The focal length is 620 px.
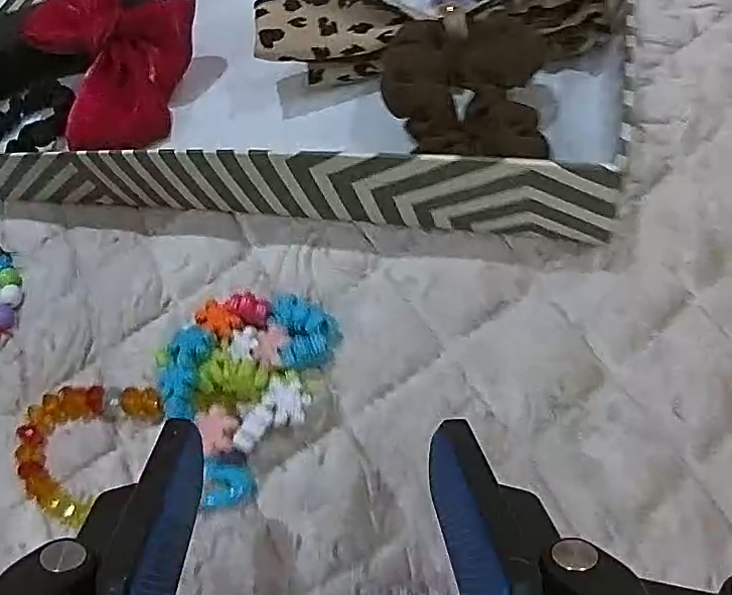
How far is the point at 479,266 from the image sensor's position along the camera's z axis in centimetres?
18.2

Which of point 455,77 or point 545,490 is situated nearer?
point 545,490

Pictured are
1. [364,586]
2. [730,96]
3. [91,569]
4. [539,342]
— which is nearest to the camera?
[91,569]

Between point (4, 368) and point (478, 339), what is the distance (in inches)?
6.75

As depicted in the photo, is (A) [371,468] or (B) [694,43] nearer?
(A) [371,468]

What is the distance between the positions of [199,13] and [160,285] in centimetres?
16.1

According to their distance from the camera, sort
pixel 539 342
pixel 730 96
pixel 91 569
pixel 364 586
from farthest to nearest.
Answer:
pixel 730 96 → pixel 539 342 → pixel 364 586 → pixel 91 569

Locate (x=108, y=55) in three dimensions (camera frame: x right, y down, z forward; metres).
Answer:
(-0.113, -0.108, 0.245)

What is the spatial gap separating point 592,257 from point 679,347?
0.123 feet

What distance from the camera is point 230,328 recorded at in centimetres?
18.0

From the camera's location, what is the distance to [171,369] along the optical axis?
0.169 meters

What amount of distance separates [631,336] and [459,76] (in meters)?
0.094

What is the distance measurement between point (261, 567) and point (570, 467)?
83 millimetres

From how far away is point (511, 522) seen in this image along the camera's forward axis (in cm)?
8.8

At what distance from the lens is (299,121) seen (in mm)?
227

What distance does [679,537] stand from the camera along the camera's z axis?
13.1 cm

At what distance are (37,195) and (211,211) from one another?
0.088 m

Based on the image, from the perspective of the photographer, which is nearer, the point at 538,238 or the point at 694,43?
the point at 538,238

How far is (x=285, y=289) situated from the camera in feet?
0.637

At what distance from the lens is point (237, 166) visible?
0.594 feet

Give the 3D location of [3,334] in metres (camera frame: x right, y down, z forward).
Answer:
(-0.142, 0.016, 0.215)

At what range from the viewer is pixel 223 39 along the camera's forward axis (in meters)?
0.267

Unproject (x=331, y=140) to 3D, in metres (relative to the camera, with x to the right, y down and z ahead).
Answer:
(-0.012, -0.056, 0.218)
